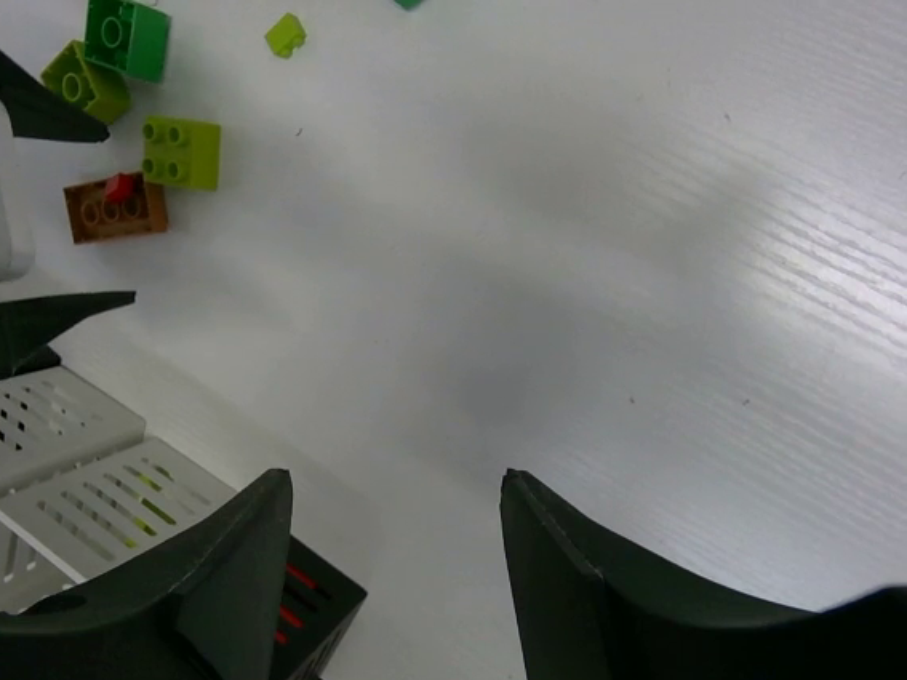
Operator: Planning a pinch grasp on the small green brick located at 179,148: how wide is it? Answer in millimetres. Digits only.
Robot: 35
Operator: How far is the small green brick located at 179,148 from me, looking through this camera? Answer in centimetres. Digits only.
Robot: 29.8
